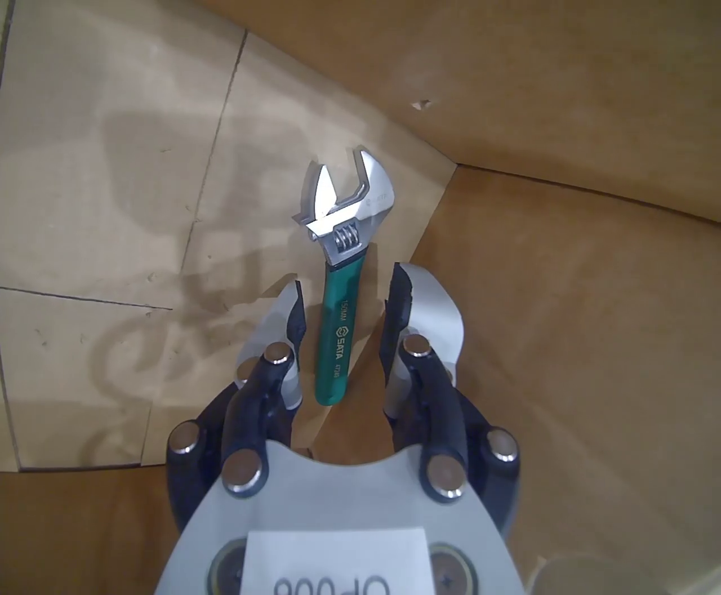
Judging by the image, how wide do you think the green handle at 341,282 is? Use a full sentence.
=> A gripper closing on the green handle at 341,282 needs an opening of about 0.017 meters.
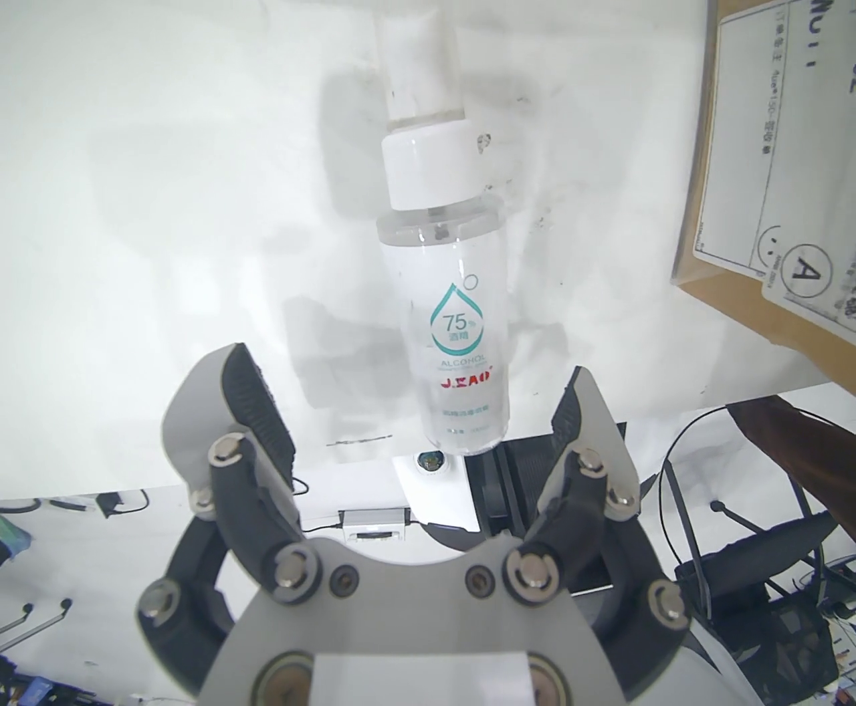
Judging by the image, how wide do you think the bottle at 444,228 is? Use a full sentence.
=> A gripper closing on the bottle at 444,228 needs an opening of about 0.036 meters.
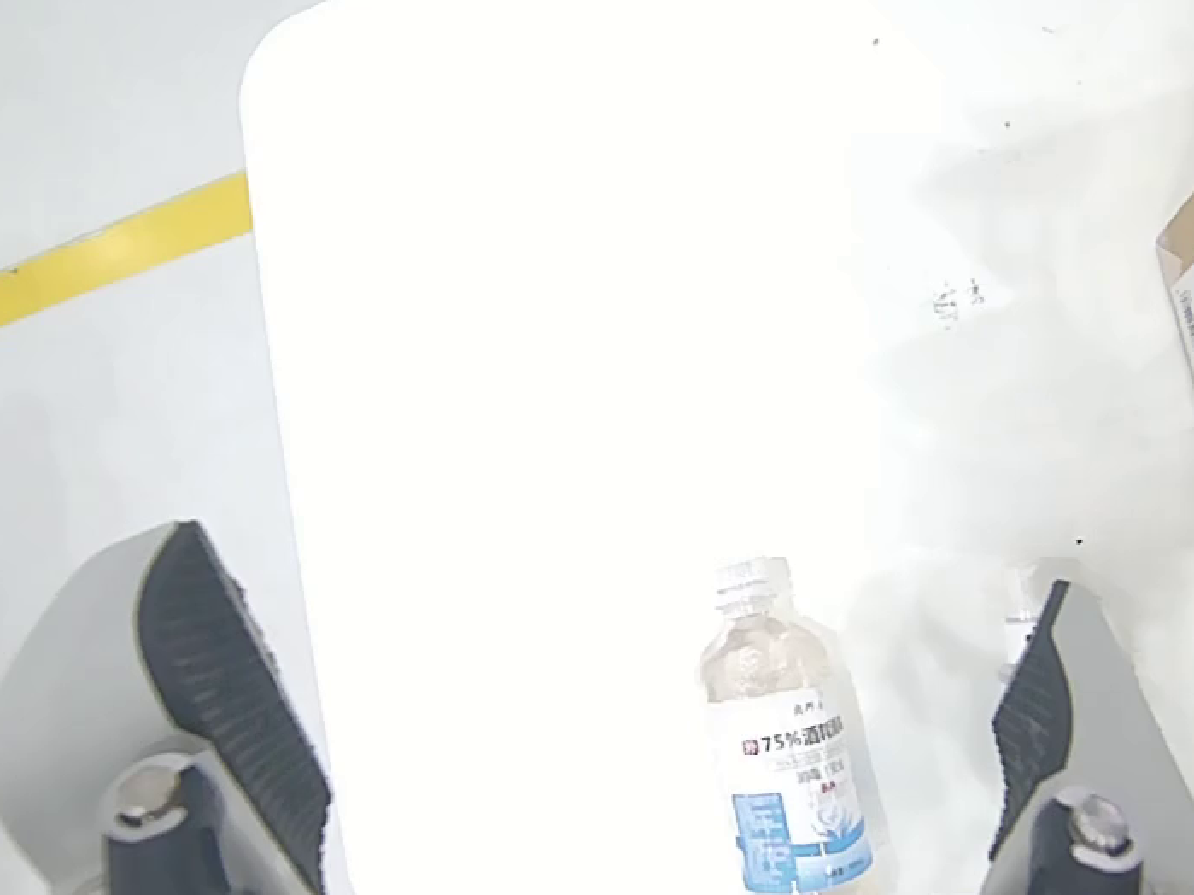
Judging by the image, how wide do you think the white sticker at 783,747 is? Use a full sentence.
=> A gripper closing on the white sticker at 783,747 needs an opening of about 0.058 meters.
